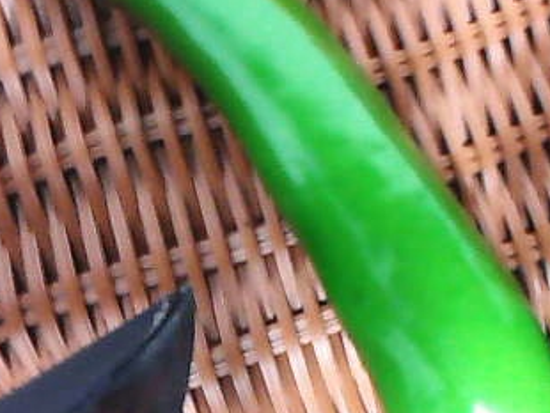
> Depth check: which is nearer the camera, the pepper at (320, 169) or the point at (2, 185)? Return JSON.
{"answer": "pepper at (320, 169)"}
